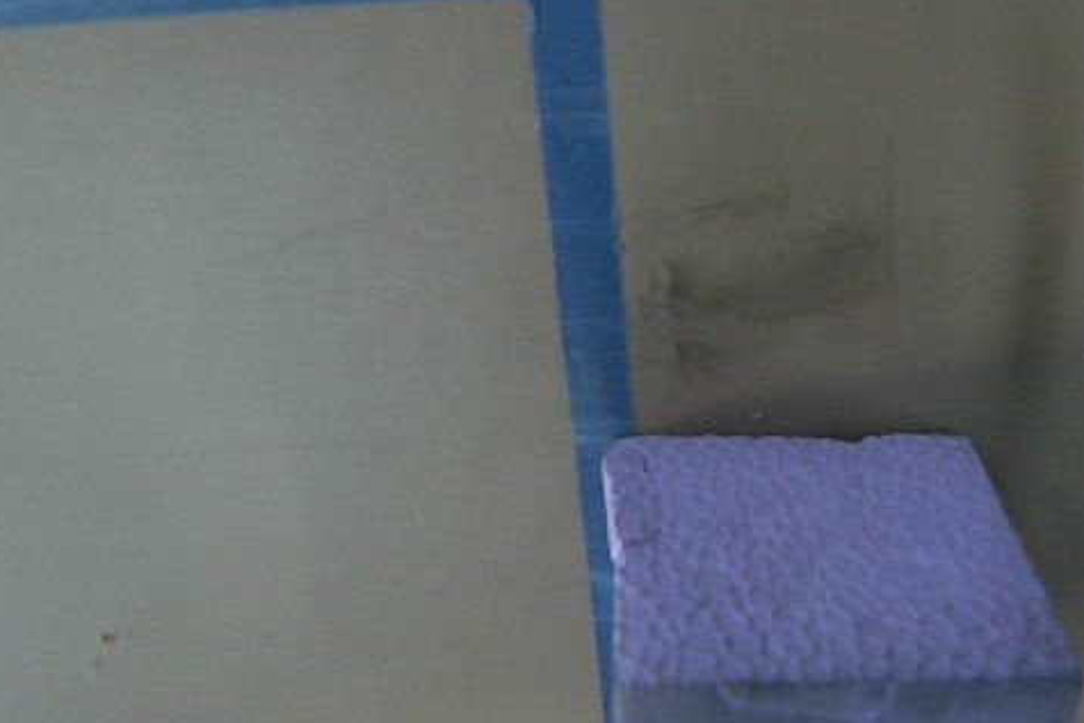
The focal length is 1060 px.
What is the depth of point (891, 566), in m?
0.148
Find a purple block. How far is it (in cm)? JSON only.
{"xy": [840, 669], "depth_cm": 13.0}
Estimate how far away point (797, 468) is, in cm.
16.7
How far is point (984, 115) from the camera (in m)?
0.151
